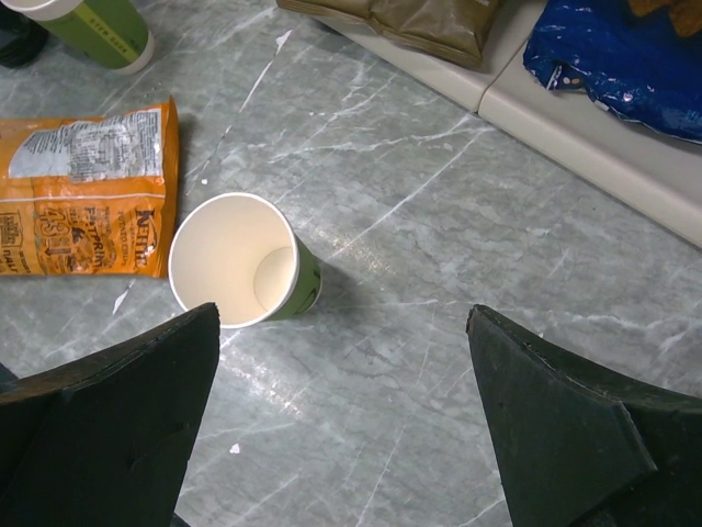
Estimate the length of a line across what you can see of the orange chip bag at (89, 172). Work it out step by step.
Real span ≈ 15.1 cm
Edges: (89, 118), (89, 273)
Span in pixels = 273 − 118 = 155 px
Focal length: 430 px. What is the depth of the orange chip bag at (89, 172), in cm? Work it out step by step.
Distance = focal length × real span ÷ span in pixels = 430 × 15.1 ÷ 155 = 41.9 cm
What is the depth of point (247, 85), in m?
0.43
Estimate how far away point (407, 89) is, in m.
0.39
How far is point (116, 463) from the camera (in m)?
0.09
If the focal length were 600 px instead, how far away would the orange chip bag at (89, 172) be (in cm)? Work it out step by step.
Distance = focal length × real span ÷ span in pixels = 600 × 15.1 ÷ 155 = 58.5 cm
